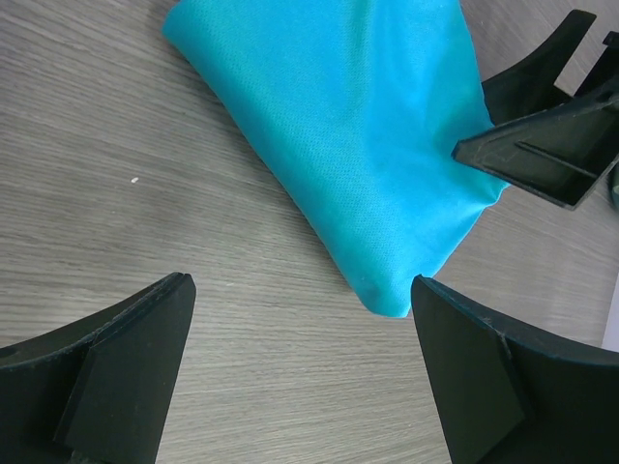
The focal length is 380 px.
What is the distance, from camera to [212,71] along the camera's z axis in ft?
0.587

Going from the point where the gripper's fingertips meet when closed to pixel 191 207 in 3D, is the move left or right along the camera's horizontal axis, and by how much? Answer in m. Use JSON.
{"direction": "left", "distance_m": 0.061}

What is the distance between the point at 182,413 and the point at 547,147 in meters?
0.271

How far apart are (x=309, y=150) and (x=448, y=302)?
117mm

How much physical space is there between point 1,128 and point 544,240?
0.537 metres

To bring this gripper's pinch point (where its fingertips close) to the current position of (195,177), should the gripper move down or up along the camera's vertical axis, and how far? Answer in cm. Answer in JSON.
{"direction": "up", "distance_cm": 4.9}

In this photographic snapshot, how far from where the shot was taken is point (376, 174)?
219 mm

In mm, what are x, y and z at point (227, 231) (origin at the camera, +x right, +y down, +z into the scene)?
(-48, -2, 221)

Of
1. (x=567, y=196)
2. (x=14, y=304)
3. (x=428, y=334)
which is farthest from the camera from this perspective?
(x=567, y=196)

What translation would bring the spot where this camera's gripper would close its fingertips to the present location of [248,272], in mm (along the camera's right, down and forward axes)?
(-35, 5, 84)

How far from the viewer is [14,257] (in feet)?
0.536

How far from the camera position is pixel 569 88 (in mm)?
464

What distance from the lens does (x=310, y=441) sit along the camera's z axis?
0.931 ft

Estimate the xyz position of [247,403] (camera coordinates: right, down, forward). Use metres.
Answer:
(-0.041, 0.110, 0.245)

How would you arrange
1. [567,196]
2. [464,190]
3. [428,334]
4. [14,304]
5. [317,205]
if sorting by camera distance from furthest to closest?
1. [464,190]
2. [567,196]
3. [317,205]
4. [14,304]
5. [428,334]

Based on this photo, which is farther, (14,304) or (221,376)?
(221,376)

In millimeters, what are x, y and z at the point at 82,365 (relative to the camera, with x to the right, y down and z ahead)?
(-44, 25, 73)

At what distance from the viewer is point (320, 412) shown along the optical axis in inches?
11.25

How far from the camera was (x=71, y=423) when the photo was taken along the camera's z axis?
69 millimetres

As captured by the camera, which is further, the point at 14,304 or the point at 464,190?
the point at 464,190

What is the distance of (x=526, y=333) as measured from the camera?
84mm

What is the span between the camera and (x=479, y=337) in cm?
8.8

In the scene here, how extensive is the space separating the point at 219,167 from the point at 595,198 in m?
0.598

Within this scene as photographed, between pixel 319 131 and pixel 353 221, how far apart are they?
0.055m

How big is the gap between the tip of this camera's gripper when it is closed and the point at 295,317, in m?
0.117

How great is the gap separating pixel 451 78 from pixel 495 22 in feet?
0.545

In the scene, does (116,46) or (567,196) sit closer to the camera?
(116,46)
